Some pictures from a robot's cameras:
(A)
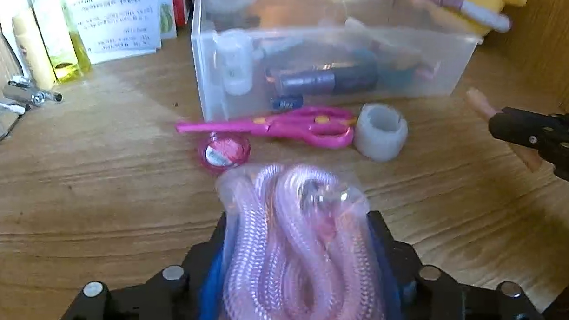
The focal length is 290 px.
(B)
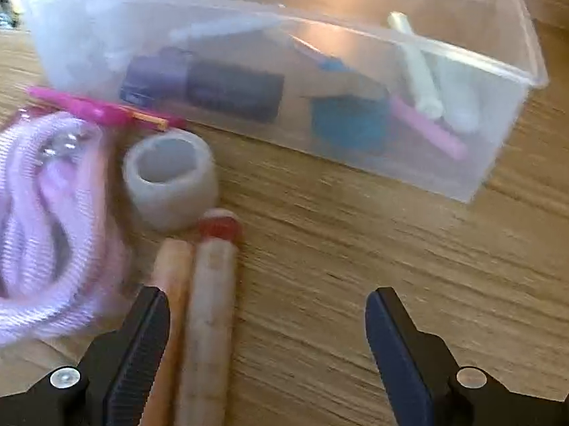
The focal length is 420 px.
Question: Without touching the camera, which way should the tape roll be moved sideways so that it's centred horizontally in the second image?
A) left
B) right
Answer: B

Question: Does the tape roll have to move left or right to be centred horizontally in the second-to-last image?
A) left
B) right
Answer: A

